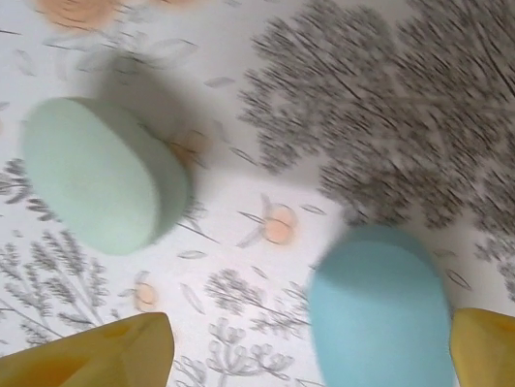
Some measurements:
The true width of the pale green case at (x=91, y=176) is 58 millimeters.
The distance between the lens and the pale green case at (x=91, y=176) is 120 millimeters.
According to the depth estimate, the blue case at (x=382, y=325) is 107 millimeters from the camera.
